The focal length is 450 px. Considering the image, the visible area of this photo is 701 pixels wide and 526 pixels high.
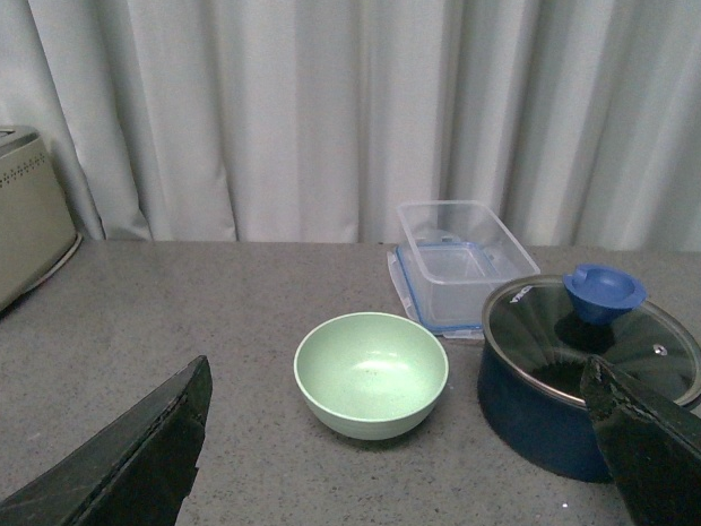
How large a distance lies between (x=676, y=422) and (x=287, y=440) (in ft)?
1.160

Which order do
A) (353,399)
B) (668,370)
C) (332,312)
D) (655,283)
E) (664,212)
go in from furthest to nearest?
(664,212) → (655,283) → (332,312) → (353,399) → (668,370)

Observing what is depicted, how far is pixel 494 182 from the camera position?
0.647 m

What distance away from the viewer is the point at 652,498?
0.080 meters

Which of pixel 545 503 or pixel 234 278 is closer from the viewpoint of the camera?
pixel 545 503

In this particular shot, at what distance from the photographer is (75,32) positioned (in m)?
0.538

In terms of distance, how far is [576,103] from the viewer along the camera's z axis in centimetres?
59.2

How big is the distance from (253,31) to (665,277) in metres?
0.633

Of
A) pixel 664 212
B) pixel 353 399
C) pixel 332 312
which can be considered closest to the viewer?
pixel 353 399

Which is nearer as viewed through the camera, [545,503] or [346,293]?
[545,503]

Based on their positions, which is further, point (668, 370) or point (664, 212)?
point (664, 212)

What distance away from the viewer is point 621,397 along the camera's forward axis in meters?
0.086

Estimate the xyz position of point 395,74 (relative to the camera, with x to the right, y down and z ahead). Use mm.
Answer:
(58, -243, 580)

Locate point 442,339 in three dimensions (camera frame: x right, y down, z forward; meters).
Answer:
(0.102, 0.086, 0.500)

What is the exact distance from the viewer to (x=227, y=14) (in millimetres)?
552

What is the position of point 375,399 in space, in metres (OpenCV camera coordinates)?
(0.024, 0.128, 0.420)

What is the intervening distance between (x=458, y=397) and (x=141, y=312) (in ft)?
1.265

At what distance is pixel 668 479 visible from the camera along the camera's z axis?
76 millimetres

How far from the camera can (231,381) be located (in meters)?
0.448

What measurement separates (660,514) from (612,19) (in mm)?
626

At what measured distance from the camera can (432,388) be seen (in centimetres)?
39.5

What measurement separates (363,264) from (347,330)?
211 millimetres

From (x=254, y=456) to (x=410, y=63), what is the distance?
0.483m
